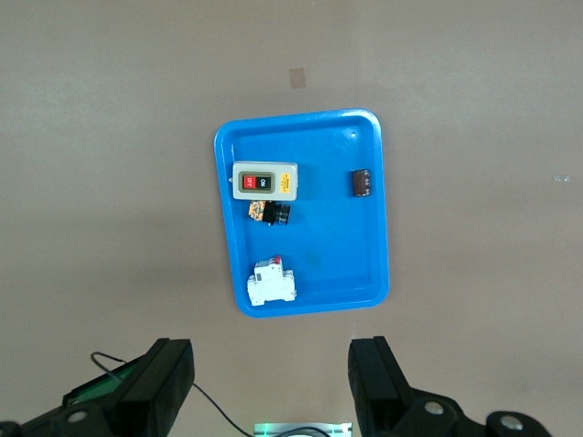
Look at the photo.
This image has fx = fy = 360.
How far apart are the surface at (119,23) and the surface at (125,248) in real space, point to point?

36.0cm

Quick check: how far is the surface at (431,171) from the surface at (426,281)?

19.6cm

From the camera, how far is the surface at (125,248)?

61.8cm

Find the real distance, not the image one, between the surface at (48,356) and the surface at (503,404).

87.6cm

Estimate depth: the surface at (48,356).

65.9cm

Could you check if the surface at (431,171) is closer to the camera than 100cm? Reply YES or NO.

YES

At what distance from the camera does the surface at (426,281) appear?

63.2cm

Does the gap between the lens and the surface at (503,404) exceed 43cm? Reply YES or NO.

YES

